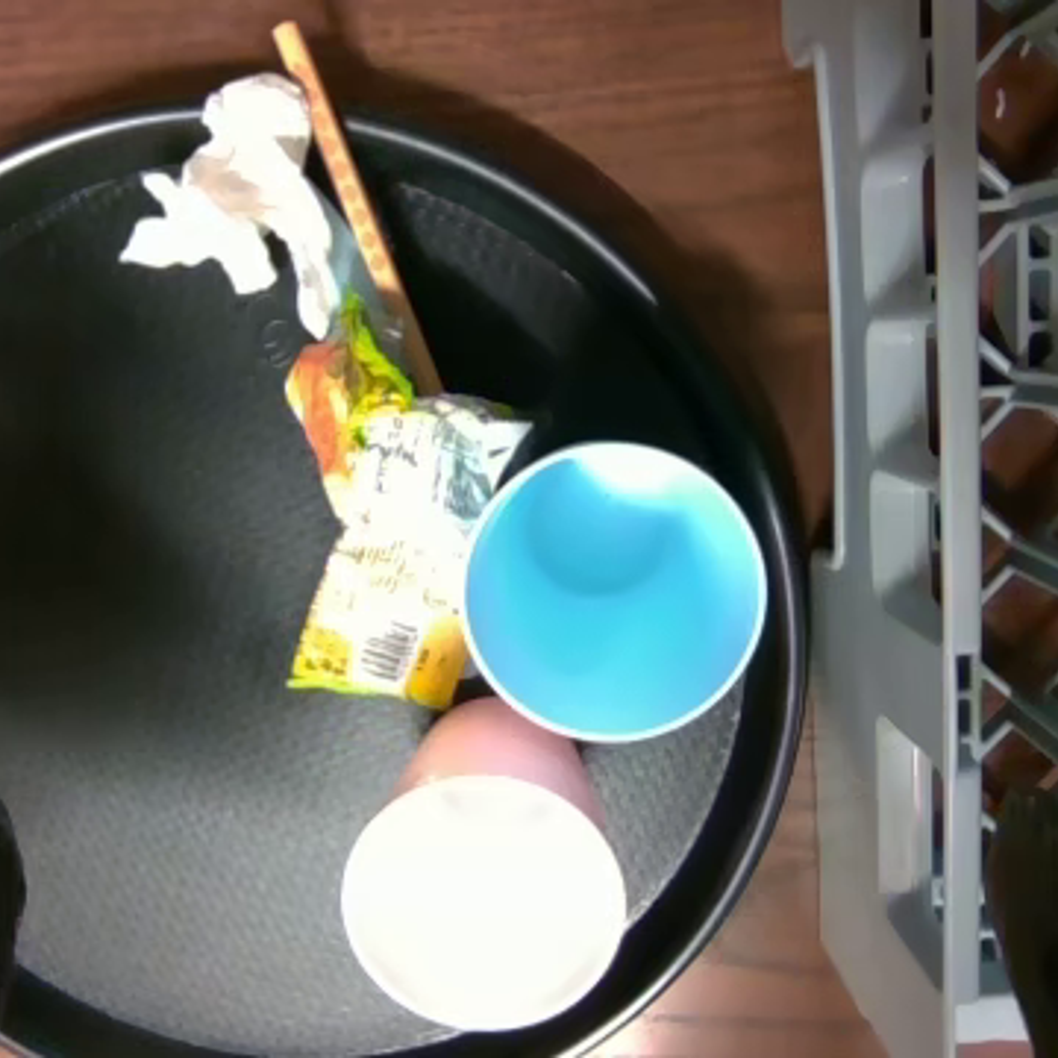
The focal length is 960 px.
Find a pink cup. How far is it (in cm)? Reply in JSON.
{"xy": [483, 880], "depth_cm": 25.7}
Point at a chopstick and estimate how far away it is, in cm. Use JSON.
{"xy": [339, 174], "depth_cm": 27.7}
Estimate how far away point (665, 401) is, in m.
0.31
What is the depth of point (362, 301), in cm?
28.1
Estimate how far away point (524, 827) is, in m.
0.25
